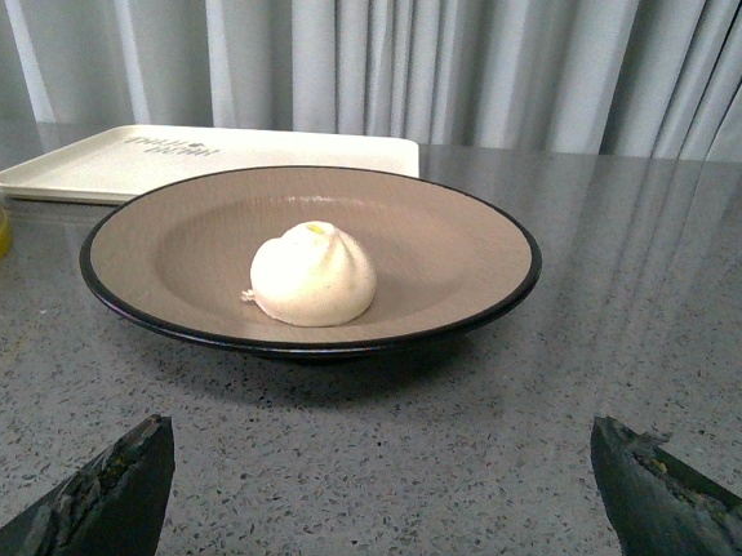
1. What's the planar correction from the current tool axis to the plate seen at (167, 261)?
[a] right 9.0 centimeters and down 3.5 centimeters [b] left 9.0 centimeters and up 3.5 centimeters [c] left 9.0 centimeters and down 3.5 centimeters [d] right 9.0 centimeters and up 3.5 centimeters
c
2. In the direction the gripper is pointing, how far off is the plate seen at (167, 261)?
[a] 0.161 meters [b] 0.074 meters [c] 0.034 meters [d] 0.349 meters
a
